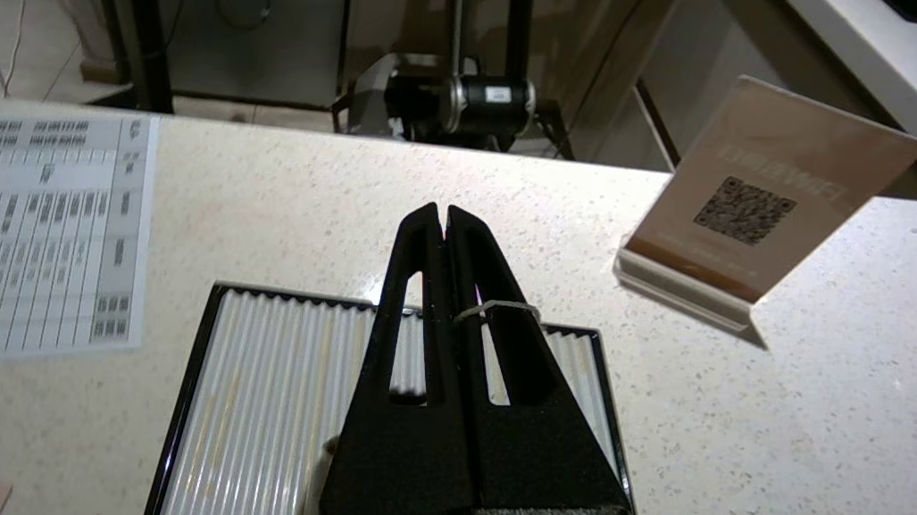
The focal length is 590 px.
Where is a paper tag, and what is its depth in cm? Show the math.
Position in the image: (790, 161)
Endpoints: (697, 141), (830, 233)
Size in pixels = √((830 − 697)² + (233 − 141)²) = 162 px
Real size ≈ 10.1 cm
Depth = focal length × real size ÷ size in pixels = 590 × 10.1 ÷ 162 = 36.8 cm
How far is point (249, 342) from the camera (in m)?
0.177
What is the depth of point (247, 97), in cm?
189.2
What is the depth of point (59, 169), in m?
0.413
